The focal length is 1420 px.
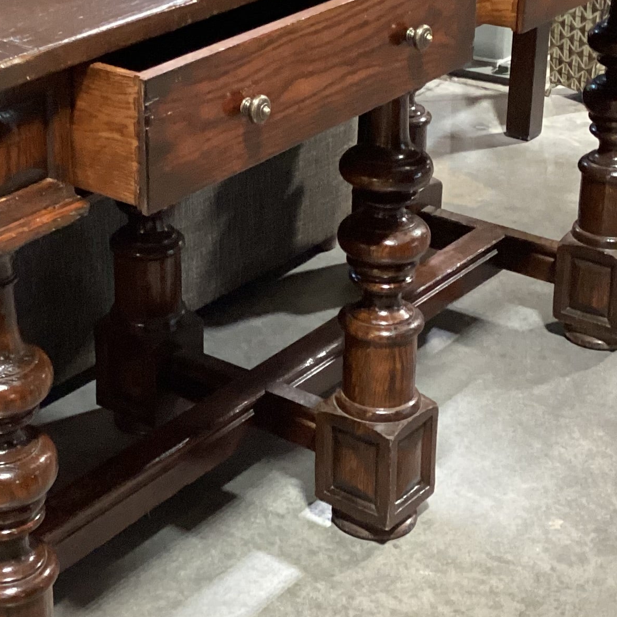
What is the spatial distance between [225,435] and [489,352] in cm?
66

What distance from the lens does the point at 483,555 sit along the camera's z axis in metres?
1.82

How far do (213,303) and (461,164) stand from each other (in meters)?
0.82

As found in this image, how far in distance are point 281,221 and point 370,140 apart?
0.79 metres

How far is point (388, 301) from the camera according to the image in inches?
67.8

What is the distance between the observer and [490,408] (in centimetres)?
215

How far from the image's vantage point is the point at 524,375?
2245 mm

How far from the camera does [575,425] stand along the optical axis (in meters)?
2.11

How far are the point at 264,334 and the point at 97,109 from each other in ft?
4.02

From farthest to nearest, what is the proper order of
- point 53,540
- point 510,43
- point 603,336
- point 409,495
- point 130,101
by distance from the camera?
point 510,43 → point 603,336 → point 409,495 → point 53,540 → point 130,101

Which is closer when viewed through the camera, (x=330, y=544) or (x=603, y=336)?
(x=330, y=544)

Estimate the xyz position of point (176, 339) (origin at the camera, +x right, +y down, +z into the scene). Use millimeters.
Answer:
(-187, 43, 2012)

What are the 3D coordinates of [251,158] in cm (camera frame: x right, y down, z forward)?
(-5, -13, 124)

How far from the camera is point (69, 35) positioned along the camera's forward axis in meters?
1.06

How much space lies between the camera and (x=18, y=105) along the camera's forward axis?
109 cm

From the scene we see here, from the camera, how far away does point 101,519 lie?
5.23 ft

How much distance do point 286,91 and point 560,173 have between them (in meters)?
1.79

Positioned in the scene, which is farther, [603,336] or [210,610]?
[603,336]

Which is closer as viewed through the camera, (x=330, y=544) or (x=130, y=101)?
(x=130, y=101)

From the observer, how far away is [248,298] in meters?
2.43

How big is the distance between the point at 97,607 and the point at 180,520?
8.0 inches

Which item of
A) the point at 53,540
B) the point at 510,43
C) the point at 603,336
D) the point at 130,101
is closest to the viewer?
the point at 130,101

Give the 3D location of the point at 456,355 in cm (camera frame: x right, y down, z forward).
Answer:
(23, 7, 229)
